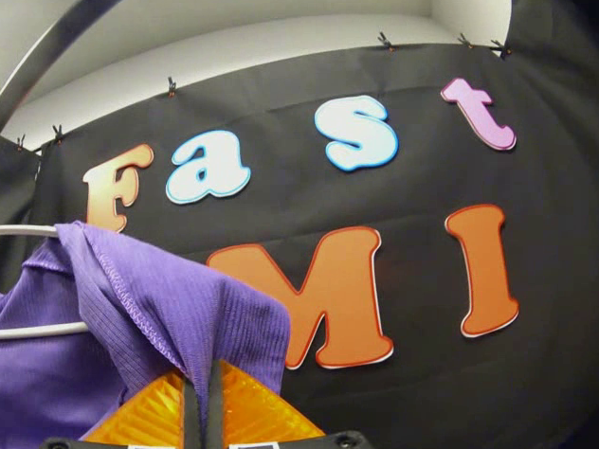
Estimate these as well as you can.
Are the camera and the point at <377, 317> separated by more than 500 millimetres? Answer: yes
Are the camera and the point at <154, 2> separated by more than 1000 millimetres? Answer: yes
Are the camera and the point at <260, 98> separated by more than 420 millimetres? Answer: yes
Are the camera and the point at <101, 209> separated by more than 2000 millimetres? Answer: no
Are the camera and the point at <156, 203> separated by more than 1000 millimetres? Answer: no
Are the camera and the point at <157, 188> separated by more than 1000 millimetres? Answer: no
